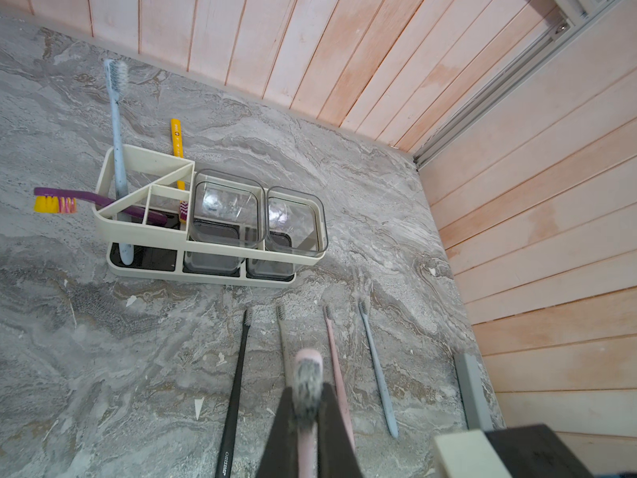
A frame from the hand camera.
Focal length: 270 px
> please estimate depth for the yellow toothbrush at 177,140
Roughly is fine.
approximately 380mm
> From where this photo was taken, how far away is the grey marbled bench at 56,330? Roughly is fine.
approximately 244mm
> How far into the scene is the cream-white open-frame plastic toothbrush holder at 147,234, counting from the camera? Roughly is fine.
approximately 217mm
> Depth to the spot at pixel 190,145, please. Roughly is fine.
approximately 402mm
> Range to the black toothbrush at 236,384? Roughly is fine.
approximately 298mm
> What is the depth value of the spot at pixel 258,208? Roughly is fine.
approximately 287mm
